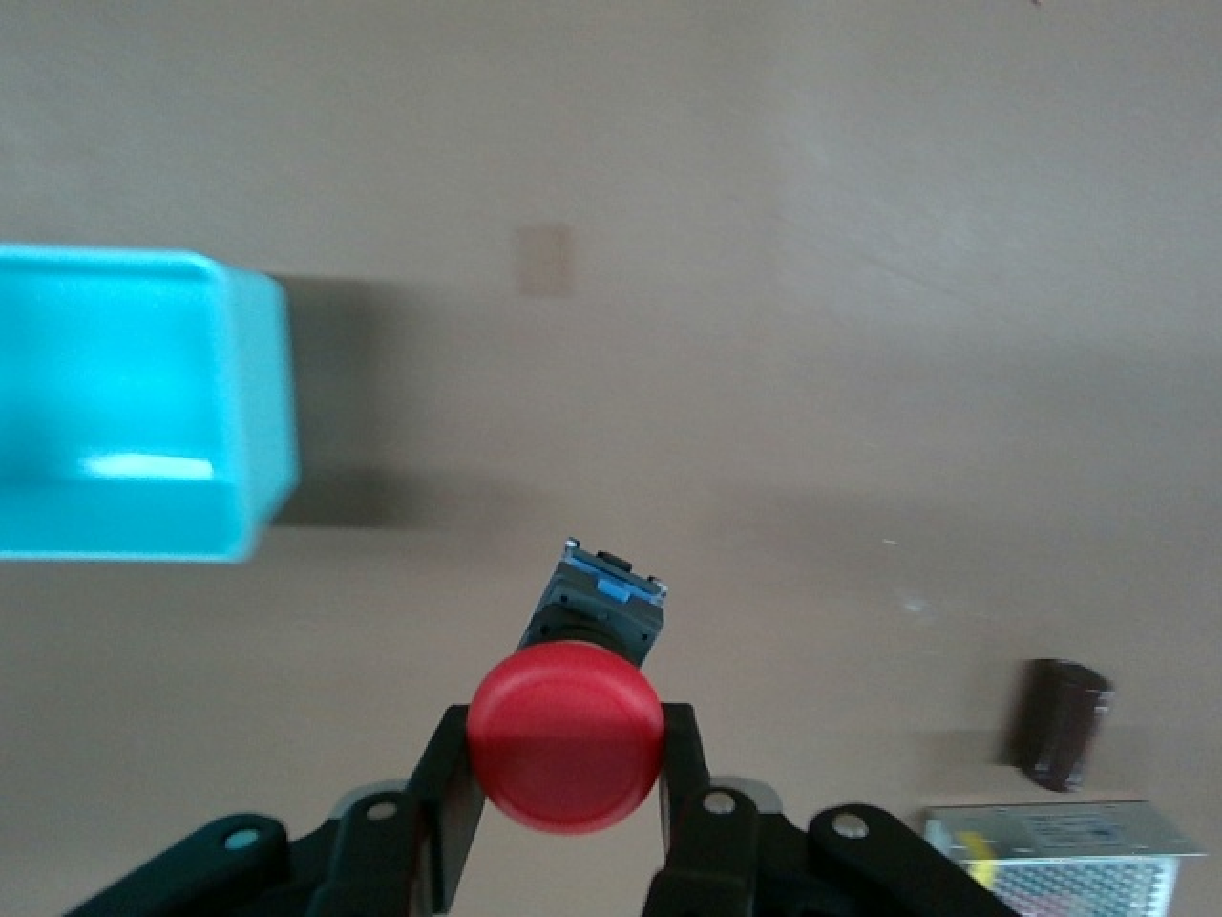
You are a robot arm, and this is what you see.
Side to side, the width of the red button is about four centimetres.
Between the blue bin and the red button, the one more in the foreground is the red button.
